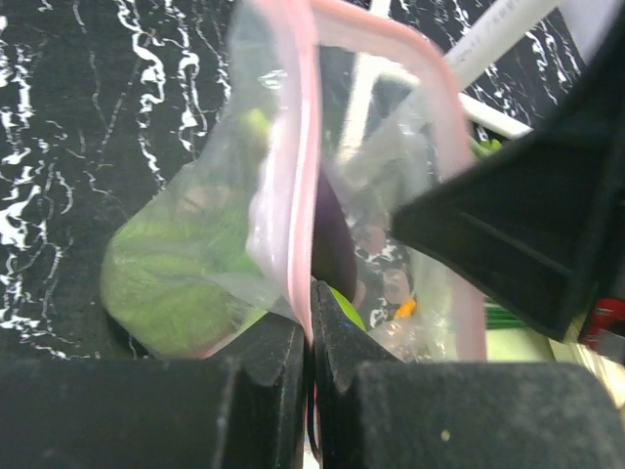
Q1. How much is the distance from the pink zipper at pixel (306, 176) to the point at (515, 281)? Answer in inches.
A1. approximately 3.4 in

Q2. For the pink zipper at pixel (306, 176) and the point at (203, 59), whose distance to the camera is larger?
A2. the point at (203, 59)

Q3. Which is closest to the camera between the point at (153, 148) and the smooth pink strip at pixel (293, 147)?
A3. the smooth pink strip at pixel (293, 147)

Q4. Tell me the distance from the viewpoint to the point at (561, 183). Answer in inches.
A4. approximately 4.8 in

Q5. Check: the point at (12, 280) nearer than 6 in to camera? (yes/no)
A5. no

